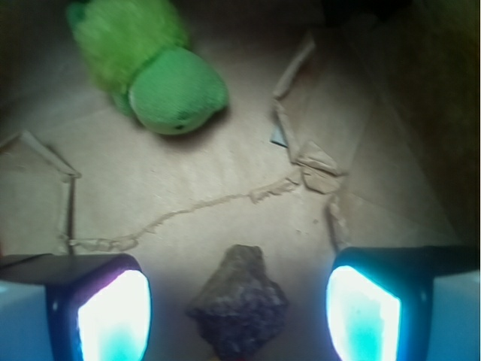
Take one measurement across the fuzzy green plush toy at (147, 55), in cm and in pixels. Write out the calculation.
Physical size ≈ 4.0 cm
Endpoints: (100, 88), (185, 31)
Size in the image = √((185 - 100)² + (88 - 31)²) = 102 px
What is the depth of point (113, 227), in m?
0.106
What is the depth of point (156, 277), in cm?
10.2
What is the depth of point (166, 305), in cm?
9.9
